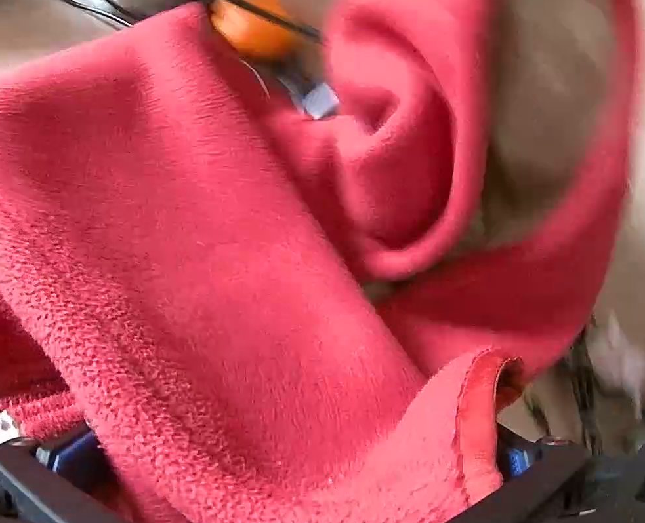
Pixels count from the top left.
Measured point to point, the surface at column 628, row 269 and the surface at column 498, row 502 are 12.7 inches apart.
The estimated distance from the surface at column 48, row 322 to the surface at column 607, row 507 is 4.5 inches.
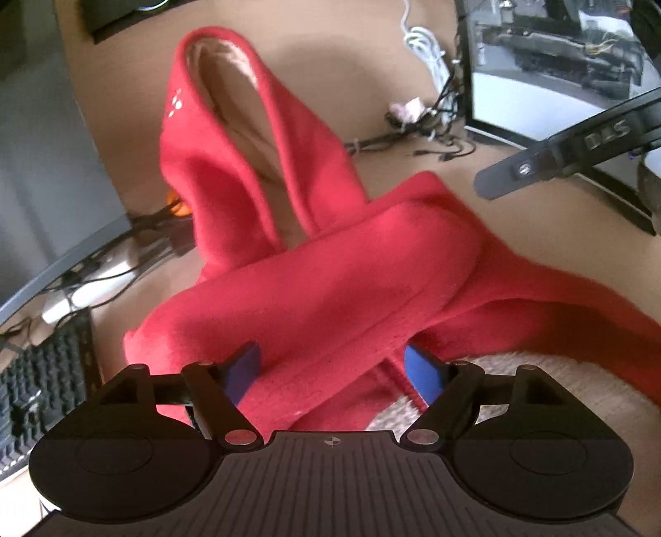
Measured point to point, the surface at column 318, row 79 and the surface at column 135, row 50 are 9.9 inches apart.
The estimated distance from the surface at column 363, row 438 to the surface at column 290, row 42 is 17.0 inches.
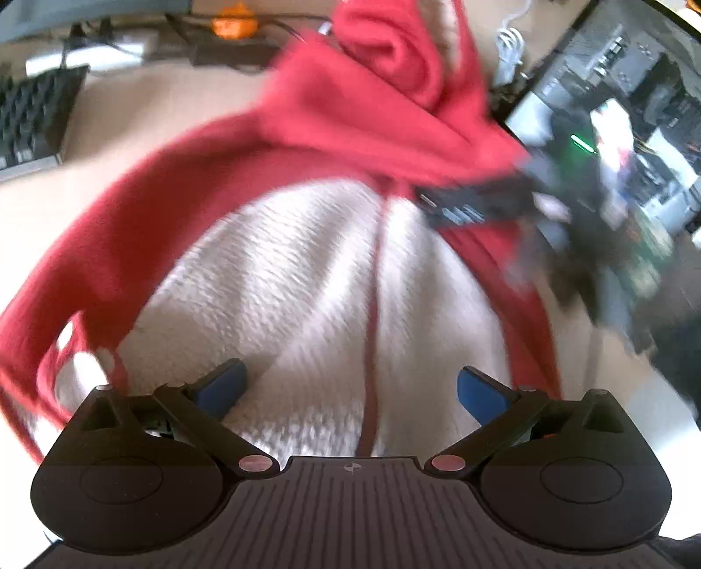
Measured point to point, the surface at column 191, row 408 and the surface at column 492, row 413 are 3.9 inches apart.
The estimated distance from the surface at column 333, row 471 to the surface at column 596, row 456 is 2.3 inches.
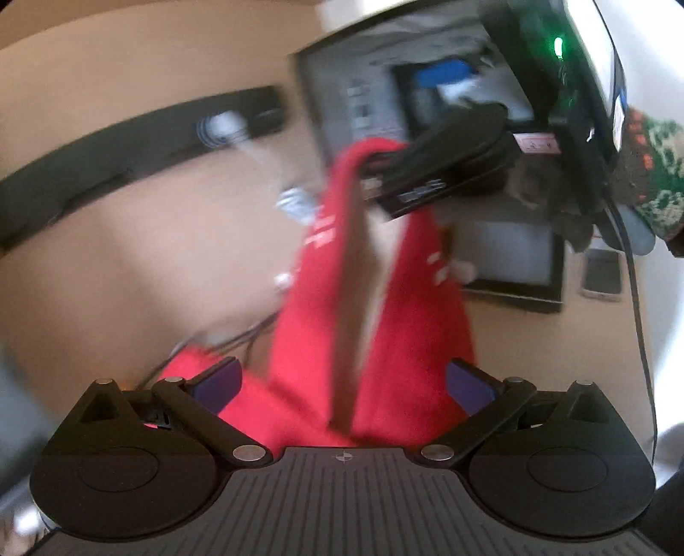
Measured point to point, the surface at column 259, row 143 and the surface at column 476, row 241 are 14.8 inches apart.
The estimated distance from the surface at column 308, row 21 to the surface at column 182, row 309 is 23.9 inches.
